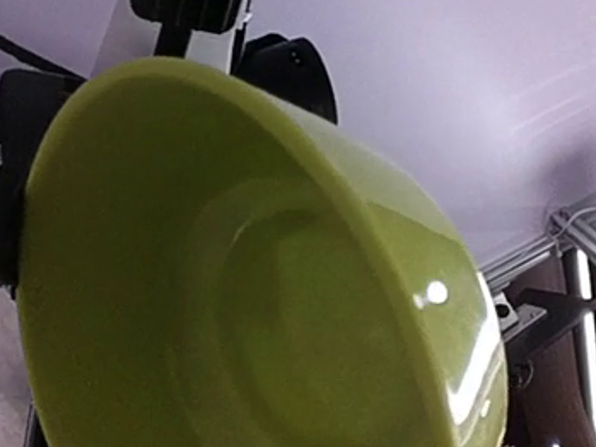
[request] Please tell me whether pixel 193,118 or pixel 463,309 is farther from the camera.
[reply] pixel 193,118
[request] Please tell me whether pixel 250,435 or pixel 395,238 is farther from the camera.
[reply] pixel 250,435
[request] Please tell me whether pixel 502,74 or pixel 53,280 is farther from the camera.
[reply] pixel 502,74
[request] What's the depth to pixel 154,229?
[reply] 13.8 centimeters
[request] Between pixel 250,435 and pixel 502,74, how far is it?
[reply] 73.2 centimeters
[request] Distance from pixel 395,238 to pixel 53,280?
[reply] 9.5 centimeters
